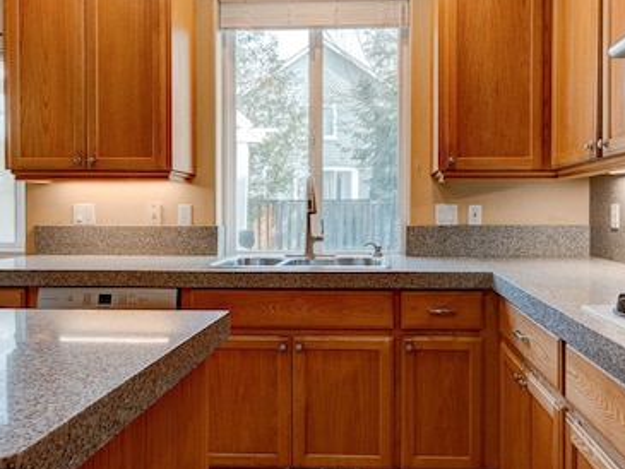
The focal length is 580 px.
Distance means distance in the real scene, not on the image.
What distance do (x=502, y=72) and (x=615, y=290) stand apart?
1.13 meters

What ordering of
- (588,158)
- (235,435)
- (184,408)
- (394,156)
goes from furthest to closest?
(394,156)
(235,435)
(588,158)
(184,408)

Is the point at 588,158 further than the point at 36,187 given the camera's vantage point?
No

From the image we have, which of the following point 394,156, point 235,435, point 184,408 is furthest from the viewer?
point 394,156

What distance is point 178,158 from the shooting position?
8.78ft

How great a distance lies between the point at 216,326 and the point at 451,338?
4.42ft

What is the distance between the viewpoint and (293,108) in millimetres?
2939

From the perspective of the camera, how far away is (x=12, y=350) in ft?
2.91

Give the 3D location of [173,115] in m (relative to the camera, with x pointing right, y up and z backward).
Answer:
(-0.61, 0.53, -2.60)

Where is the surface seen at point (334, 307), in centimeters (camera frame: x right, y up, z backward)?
(9, -28, -224)

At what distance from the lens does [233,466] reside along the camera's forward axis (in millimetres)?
2323

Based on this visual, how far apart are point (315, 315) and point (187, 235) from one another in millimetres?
936

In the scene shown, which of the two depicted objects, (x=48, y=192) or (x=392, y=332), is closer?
(x=392, y=332)

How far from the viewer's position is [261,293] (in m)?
2.27

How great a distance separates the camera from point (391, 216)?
2882 millimetres

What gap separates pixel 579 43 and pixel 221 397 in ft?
6.27

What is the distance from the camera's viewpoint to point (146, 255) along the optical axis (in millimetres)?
2877

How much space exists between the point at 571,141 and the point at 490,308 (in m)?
0.71

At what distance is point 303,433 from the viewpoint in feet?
7.47

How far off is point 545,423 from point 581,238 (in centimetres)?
135

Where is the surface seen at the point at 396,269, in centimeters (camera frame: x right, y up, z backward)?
(33, -14, -223)

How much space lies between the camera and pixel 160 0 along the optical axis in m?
2.54

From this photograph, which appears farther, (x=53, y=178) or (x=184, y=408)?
(x=53, y=178)
